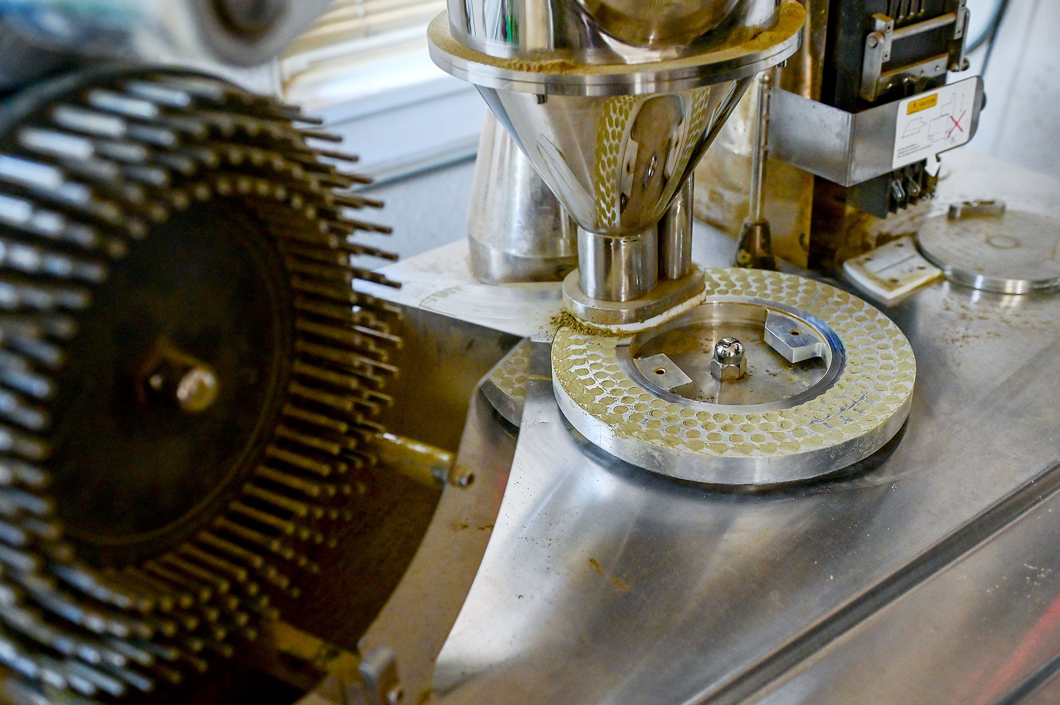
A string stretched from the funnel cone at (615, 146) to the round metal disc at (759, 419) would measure 0.30 m.
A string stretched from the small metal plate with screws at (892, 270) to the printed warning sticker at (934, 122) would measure 0.18 m.
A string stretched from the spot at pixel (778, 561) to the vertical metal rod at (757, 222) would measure 0.50 m.
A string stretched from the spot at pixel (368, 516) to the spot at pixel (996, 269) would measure 0.87 m.
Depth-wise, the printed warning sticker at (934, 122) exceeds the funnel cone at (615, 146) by 0.26 m.
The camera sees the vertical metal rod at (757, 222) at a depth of 1.70 m.
